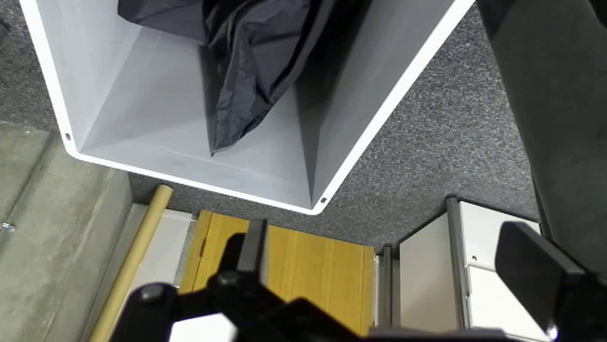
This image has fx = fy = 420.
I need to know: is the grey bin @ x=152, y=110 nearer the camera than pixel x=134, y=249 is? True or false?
True
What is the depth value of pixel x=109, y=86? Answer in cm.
69.0 centimetres
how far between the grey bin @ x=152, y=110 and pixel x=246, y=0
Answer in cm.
26.2 centimetres
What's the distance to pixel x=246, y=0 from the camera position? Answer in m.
0.547 metres
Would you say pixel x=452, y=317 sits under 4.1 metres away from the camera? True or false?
True
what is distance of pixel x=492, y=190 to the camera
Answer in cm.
187.1 centimetres
